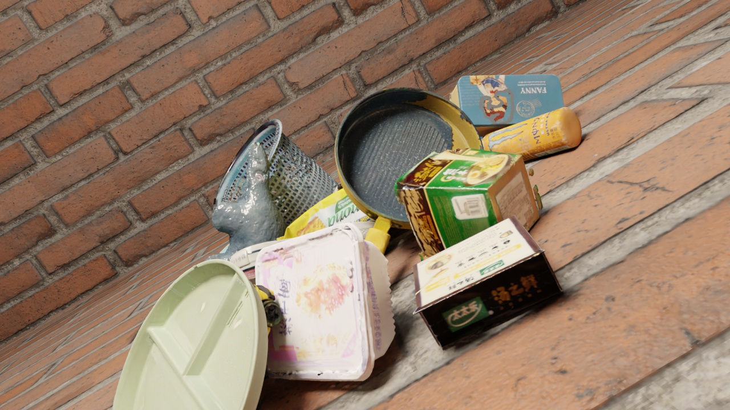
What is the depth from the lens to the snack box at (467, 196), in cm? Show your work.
Opposite edges: (405, 208), (531, 174)
True span parallel to the image plane ≈ 14.3 cm
Span in the image = √((531 − 405)² + (208 − 174)²) = 131 px
Focal length ≈ 520 px
Distance = focal length × true span ÷ span in the image = 520 × 14.3 ÷ 131 = 56.8 cm
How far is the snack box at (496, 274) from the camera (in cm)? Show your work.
Opposite edges: (415, 312), (541, 249)
True span parallel to the image plane ≈ 12.5 cm
Span in the image = √((541 − 415)² + (312 − 249)²) = 141 px
Distance = focal length × true span ÷ span in the image = 520 × 12.5 ÷ 141 = 46.1 cm
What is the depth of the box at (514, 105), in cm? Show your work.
Opposite edges: (450, 100), (563, 98)
True span parallel to the image plane ≈ 18.1 cm
Span in the image = √((563 − 450)² + (100 − 98)²) = 113 px
Distance = focal length × true span ÷ span in the image = 520 × 18.1 ÷ 113 = 83.3 cm
